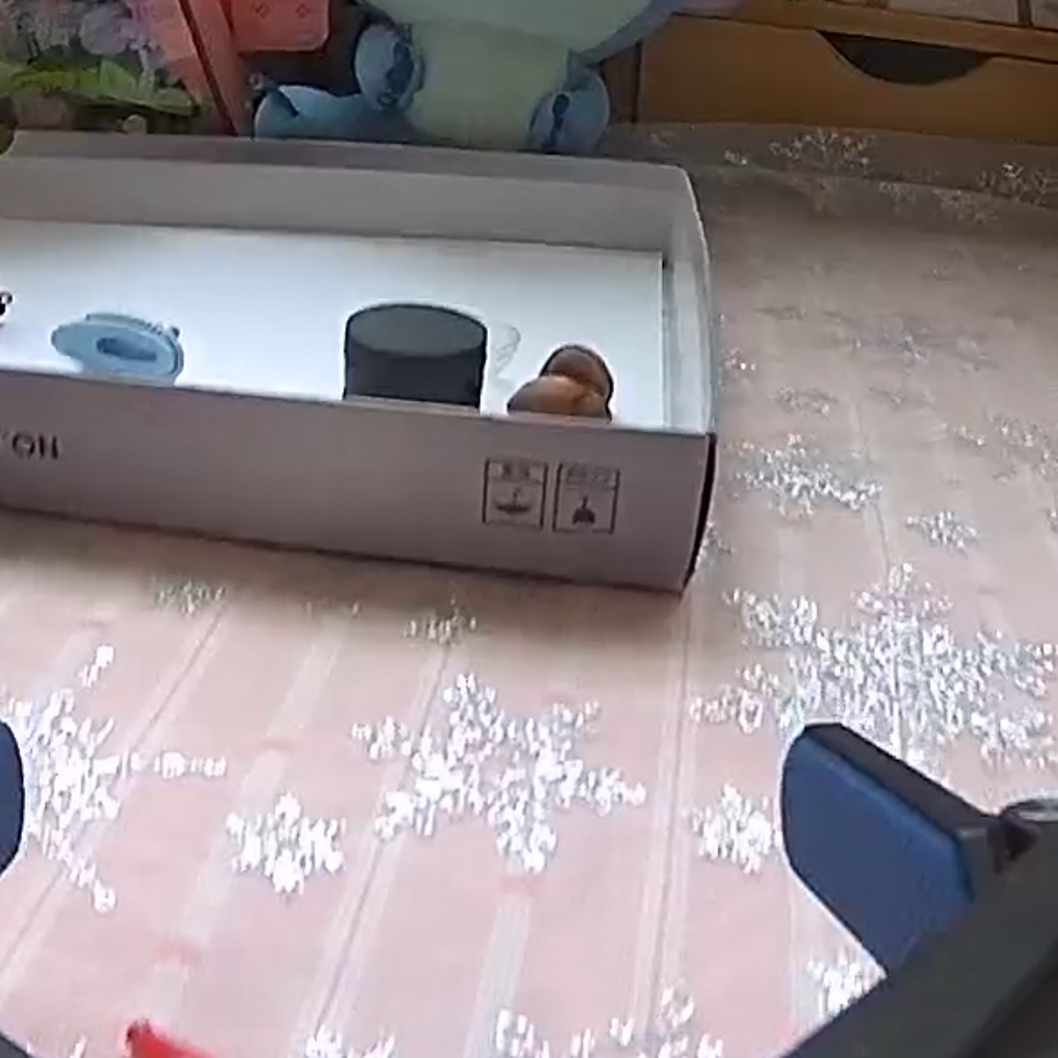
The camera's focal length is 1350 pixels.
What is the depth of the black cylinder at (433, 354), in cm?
31.4
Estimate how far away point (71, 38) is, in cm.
52.0
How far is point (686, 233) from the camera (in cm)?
41.9
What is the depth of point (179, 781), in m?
0.212
